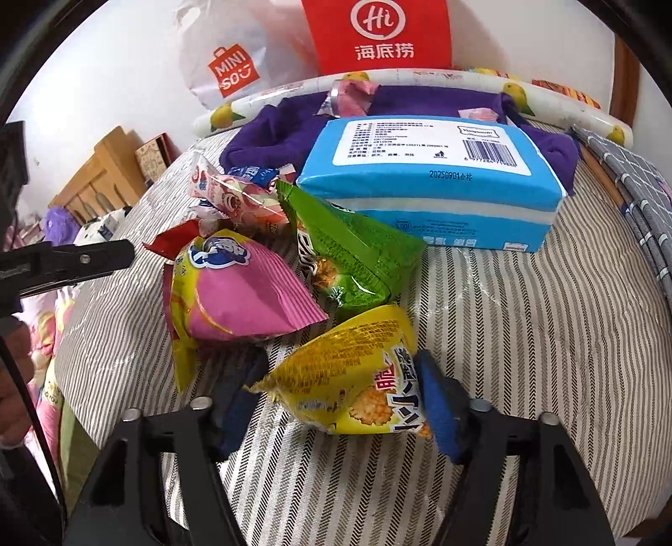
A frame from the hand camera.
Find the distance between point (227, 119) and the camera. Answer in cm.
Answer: About 36.7 cm
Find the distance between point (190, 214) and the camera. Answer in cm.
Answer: About 24.4 cm
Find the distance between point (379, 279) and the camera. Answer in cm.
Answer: About 11.8 cm
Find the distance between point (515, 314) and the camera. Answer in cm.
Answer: About 12.2 cm
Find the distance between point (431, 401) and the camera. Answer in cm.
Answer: About 8.4 cm
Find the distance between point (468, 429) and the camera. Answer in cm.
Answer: About 6.4 cm
